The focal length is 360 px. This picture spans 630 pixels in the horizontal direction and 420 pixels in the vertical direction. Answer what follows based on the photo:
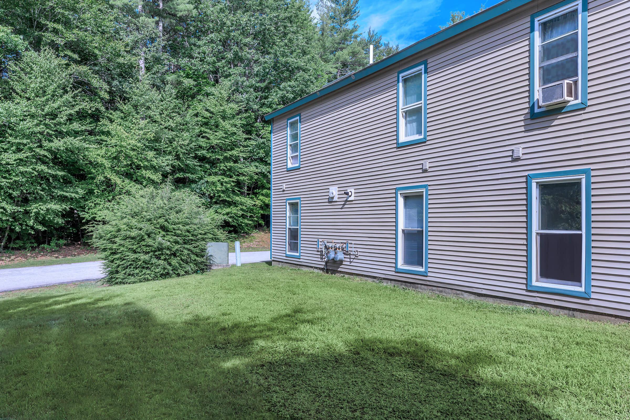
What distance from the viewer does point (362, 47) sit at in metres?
32.5

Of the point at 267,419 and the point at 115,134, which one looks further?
the point at 115,134

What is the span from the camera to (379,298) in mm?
6680

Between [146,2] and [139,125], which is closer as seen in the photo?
[139,125]

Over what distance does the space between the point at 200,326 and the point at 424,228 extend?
15.5ft

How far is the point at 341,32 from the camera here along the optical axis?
33.1 metres

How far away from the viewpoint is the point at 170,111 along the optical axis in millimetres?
20891

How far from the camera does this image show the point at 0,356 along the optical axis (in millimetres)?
3957

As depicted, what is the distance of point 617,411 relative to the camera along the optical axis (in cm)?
267

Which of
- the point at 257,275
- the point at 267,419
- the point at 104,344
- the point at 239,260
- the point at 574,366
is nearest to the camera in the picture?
the point at 267,419

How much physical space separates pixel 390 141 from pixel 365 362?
5.71 metres

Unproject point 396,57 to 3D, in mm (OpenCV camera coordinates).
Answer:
(1810, -3406, 8008)

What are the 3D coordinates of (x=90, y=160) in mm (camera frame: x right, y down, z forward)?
(-11258, -2464, 18000)

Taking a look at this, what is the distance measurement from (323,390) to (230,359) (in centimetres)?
120

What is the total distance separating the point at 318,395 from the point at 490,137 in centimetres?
533

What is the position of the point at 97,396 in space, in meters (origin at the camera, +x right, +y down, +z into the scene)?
(-1.80, 1.54, 2.97)

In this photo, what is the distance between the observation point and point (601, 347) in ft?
12.7

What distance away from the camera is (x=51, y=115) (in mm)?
16594

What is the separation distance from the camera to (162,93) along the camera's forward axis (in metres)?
21.6

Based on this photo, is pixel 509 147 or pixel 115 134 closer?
pixel 509 147

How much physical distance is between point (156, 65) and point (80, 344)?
22.9 meters

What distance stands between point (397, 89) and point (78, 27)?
20.7 meters

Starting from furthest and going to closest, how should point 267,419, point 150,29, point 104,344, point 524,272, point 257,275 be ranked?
point 150,29, point 257,275, point 524,272, point 104,344, point 267,419
